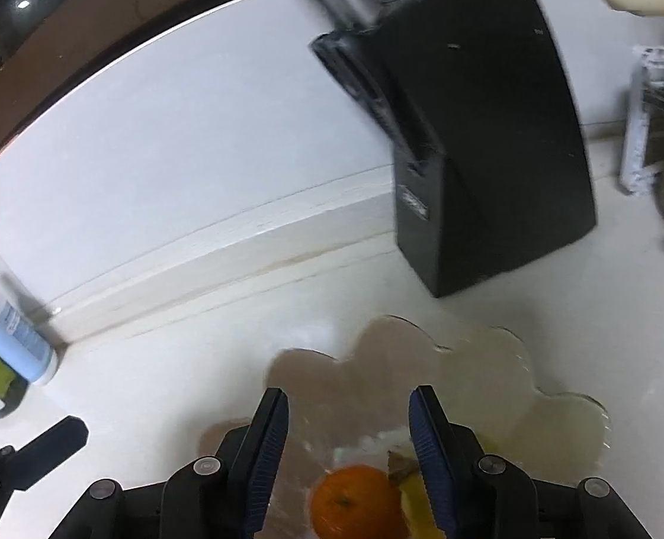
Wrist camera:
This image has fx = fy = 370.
[INFO] point column 188, row 259 distance to camera: 341 mm
[INFO] point column 432, row 381 distance from lens: 180 mm
[INFO] depth to point column 100, row 487: 59 mm
[INFO] nearest pick (point column 316, row 207, point column 217, row 390): Point column 217, row 390
